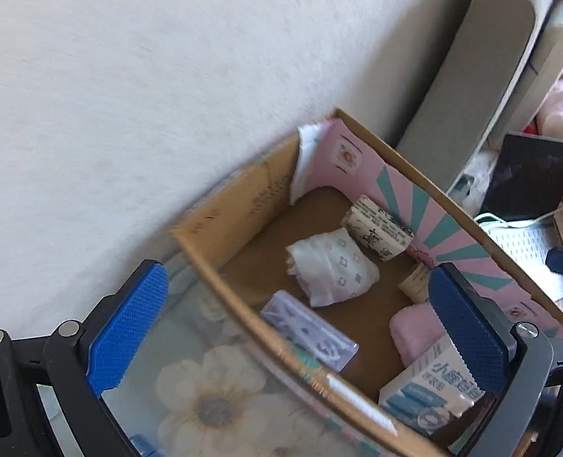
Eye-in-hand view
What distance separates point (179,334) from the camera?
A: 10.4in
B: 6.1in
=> A
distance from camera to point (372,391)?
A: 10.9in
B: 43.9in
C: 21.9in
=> A
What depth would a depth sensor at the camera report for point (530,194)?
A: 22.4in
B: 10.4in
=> A
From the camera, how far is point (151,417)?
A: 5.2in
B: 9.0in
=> B
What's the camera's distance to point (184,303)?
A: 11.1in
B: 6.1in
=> A
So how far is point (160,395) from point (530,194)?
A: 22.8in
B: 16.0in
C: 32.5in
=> C
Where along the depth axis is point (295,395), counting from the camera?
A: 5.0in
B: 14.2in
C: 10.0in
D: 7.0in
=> C
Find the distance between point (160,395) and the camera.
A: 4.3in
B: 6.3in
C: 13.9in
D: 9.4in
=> D
